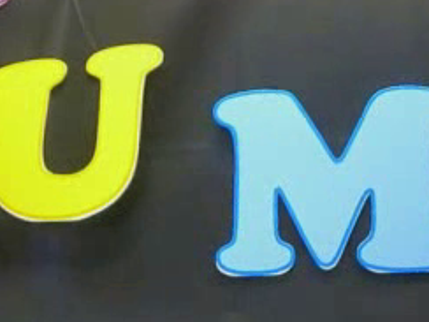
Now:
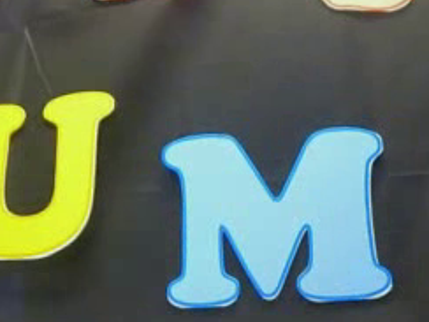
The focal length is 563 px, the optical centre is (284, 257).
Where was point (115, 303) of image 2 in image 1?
[159, 270]
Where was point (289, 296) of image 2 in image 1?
[348, 266]
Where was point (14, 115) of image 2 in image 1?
[56, 69]
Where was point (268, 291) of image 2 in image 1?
[325, 260]
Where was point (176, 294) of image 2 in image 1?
[226, 261]
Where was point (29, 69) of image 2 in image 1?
[71, 23]
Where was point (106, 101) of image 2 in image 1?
[154, 53]
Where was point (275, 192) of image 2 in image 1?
[335, 153]
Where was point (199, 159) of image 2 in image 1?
[254, 116]
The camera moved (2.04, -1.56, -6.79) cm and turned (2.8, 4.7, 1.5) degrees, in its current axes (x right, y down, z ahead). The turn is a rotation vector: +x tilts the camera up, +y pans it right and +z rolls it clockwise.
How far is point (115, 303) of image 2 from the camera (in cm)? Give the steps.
Match in image 1: (159, 270)
Lens distortion: too large to triangulate
Depth by eye: about 85.6 cm
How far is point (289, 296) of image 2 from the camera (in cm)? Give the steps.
Match in image 1: (348, 266)
Lens distortion: too large to triangulate
Depth by eye: about 84.8 cm
